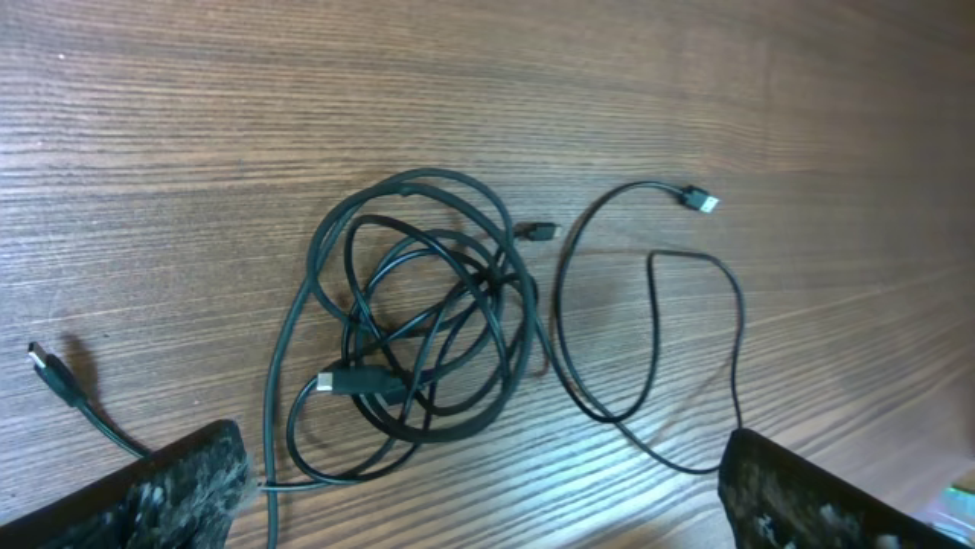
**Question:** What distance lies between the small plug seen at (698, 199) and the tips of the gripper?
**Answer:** approx 29.6 centimeters

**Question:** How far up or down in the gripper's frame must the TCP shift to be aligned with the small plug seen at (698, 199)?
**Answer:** down: 2.9 centimeters

